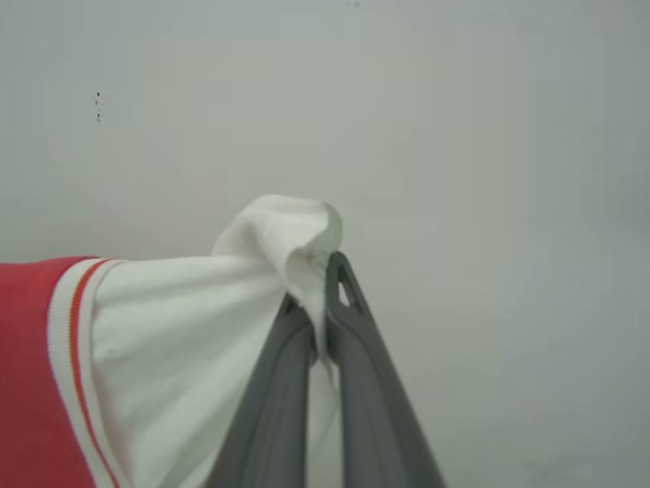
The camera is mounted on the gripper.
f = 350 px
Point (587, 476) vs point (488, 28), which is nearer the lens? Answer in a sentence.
It looks like point (488, 28) is nearer.
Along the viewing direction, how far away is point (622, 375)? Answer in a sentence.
I'd estimate 44.5 cm.
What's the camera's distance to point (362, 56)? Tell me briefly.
Around 38.7 cm.
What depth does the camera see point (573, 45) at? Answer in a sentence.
I'd say 36.3 cm.
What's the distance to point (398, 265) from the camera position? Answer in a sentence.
Point (398, 265) sits about 43.3 cm away.
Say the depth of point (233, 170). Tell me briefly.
About 42.1 cm from the camera.
